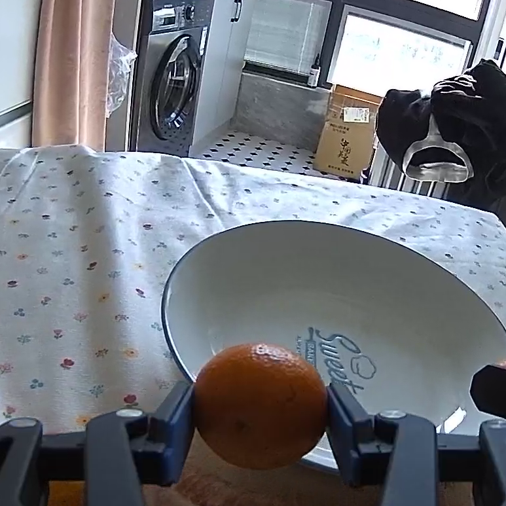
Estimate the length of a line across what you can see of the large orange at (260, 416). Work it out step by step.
Real size ≈ 3.6 cm
Edges: (260, 343), (260, 469)
Size in the image = 469 − 343 = 126 px
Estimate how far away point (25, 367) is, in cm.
23.5
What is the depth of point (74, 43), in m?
1.023
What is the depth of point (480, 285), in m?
0.393
